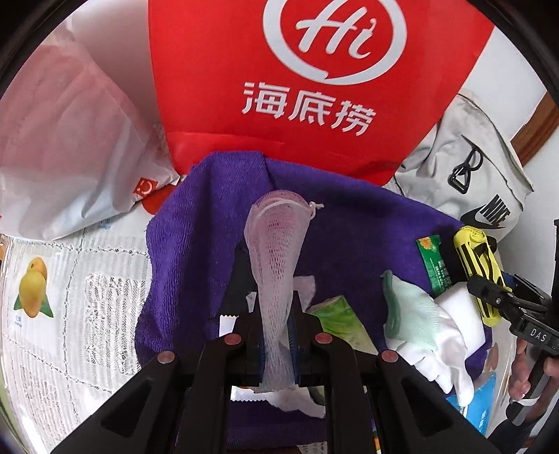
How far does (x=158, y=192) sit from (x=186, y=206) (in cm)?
6.7

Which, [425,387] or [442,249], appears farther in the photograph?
[442,249]

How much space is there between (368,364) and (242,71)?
16.7 centimetres

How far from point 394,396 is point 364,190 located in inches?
6.93

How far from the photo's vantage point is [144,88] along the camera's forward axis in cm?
11.7

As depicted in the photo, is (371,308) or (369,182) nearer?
(371,308)

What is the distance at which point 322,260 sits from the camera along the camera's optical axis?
0.585 feet

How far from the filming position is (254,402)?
11.8cm

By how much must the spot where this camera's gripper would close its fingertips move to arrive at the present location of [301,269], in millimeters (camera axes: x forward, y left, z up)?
(40, -21, 13)

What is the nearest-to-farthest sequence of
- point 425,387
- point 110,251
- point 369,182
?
point 425,387 → point 110,251 → point 369,182

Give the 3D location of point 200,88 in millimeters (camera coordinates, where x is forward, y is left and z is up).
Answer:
(110, 51, 104)

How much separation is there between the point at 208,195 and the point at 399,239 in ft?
0.646

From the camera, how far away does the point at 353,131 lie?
14.3 cm

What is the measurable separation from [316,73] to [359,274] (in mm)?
164

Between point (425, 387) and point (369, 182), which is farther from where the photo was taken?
point (369, 182)

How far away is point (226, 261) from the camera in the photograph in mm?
160

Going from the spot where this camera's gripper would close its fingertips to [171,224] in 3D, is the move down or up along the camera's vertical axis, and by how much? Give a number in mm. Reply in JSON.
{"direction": "up", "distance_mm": 47}

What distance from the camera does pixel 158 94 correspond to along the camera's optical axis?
11.0cm

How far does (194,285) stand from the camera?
0.134 m

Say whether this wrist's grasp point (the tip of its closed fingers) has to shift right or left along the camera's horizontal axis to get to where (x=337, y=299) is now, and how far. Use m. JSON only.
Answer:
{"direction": "right", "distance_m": 0.044}

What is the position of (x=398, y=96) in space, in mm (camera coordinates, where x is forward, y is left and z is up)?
(108, -87, 104)

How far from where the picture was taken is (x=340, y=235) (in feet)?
0.631

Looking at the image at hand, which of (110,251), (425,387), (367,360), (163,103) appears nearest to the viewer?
(425,387)

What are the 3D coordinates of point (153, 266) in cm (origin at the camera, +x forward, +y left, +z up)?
(12.6, 8.2, -1.6)

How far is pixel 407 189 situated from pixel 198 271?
261 millimetres

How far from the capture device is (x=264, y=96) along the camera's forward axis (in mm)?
120

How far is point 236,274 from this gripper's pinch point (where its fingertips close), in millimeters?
42
